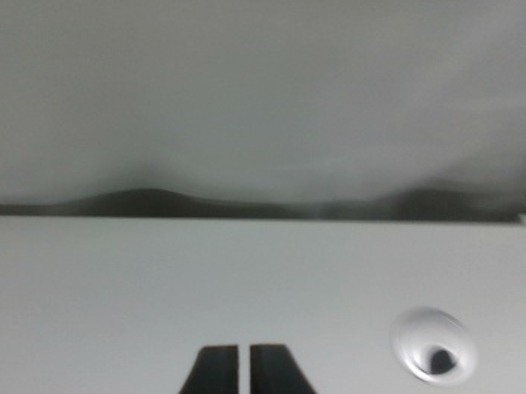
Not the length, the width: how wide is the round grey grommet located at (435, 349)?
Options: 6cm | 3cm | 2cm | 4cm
6cm
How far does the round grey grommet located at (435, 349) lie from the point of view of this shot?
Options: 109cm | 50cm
50cm
